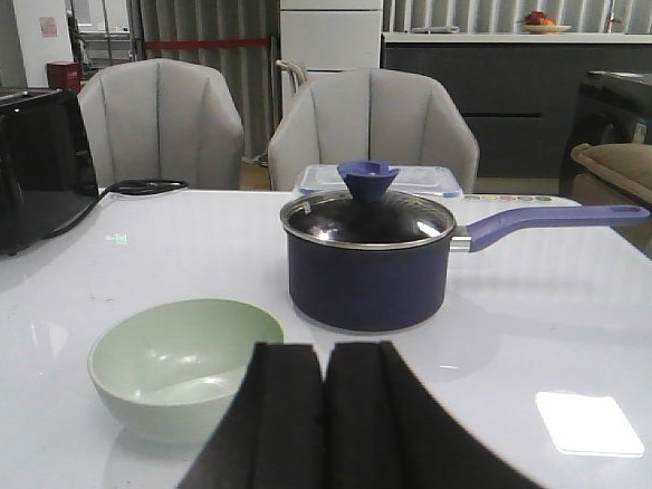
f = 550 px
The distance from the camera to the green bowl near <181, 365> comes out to 44.7 centimetres.
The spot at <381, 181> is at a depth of 52.0 centimetres.
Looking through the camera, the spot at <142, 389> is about 42.1 centimetres away.
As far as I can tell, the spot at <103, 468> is 35.6 centimetres from the camera.
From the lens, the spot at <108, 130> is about 150.2 centimetres away.
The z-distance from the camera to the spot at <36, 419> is 39.9 centimetres.
